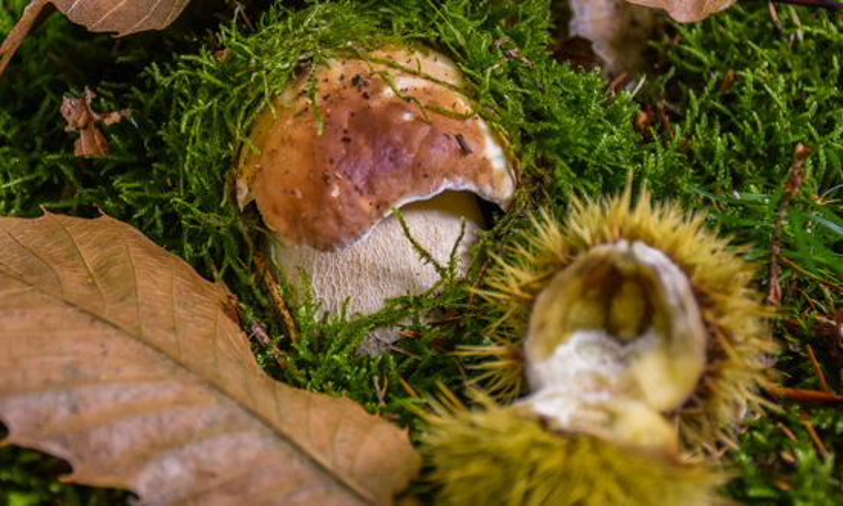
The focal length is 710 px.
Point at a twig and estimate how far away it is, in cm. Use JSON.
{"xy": [780, 220], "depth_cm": 15.5}
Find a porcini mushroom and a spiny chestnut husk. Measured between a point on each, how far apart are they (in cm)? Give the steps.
Porcini mushroom: at (373, 174), depth ~ 17.9 cm
Spiny chestnut husk: at (638, 302), depth ~ 14.4 cm
Gap in the image plane ~ 6.3 cm
Depth gap = 17.9 - 14.4 = 3.5 cm
Distance = sqrt(gap in the image plane**2 + depth gap**2) = sqrt(6.3**2 + 3.5**2) = 7.2 cm
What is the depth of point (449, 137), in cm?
18.3
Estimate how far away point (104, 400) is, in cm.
14.5
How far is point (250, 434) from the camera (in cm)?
14.4
